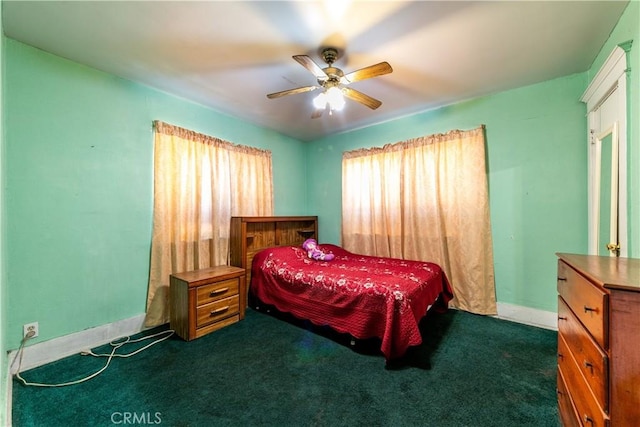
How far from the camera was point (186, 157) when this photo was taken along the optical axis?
2.83 m

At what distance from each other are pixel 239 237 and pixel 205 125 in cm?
147

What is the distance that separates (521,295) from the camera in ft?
8.73

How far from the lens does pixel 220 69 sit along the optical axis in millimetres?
2258

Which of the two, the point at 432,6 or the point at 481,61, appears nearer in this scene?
the point at 432,6

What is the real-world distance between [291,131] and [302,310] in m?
2.79

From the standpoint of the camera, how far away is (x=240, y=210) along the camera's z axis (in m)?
3.41

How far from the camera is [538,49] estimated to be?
79.1 inches

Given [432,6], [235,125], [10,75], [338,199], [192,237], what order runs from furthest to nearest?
[338,199] → [235,125] → [192,237] → [10,75] → [432,6]

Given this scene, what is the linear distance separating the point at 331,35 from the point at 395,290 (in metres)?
2.04

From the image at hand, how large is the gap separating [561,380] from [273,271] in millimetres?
2429

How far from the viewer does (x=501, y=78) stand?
96.7 inches

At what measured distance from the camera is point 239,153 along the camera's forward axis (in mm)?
3406

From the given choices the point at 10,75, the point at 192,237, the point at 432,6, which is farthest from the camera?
the point at 192,237

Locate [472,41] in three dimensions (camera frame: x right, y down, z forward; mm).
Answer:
(1192, -1344, 1898)

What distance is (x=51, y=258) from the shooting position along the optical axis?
203 centimetres

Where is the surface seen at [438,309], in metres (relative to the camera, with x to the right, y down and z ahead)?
(1.40, 1.14, 2.88)

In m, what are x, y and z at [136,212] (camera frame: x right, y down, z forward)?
(-1.89, -0.01, 2.50)

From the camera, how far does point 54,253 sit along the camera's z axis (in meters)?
2.04

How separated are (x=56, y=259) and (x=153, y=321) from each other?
101 centimetres

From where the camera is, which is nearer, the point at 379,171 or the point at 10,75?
the point at 10,75

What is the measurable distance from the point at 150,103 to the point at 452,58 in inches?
118

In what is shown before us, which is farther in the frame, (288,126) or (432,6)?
(288,126)
